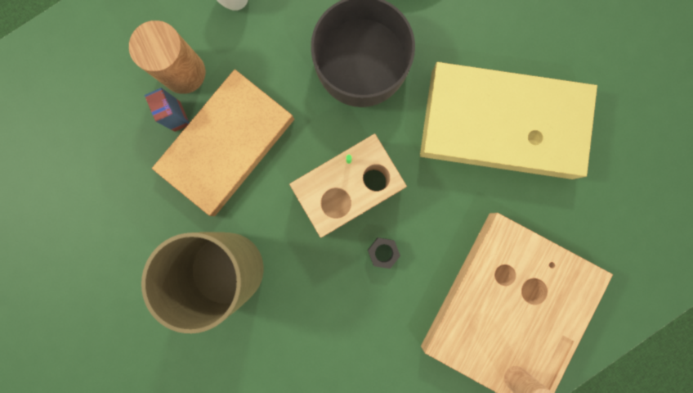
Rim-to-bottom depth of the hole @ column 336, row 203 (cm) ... 2
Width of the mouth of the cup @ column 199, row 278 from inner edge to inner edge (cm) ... 8
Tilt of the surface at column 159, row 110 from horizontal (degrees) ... 0
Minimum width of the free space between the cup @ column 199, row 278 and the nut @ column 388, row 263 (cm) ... 12
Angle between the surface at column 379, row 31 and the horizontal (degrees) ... 0
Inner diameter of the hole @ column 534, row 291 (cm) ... 3
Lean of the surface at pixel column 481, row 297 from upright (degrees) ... 90
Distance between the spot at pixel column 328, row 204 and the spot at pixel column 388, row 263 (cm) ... 9
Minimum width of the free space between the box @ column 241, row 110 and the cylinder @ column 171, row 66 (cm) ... 3
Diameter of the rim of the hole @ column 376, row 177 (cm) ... 3
